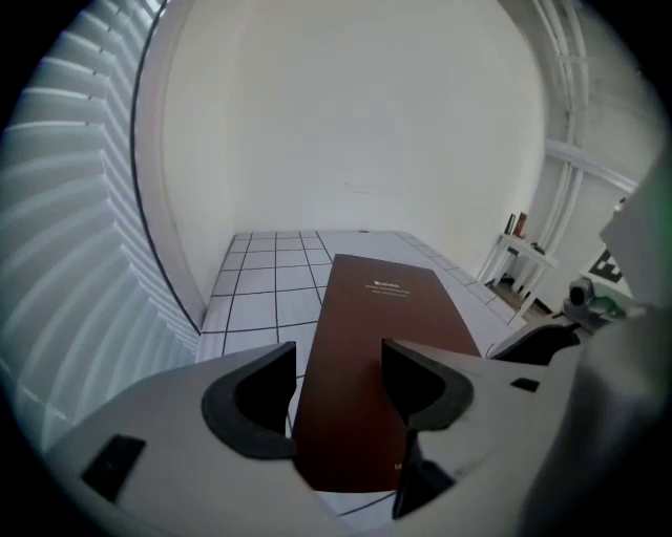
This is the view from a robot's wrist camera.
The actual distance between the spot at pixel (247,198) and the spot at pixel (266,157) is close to eleven centimetres.
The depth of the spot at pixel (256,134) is twenty-eight centimetres.
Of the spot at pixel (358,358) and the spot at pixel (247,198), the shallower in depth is the spot at pixel (358,358).
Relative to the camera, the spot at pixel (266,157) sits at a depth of thirty-two centimetres.
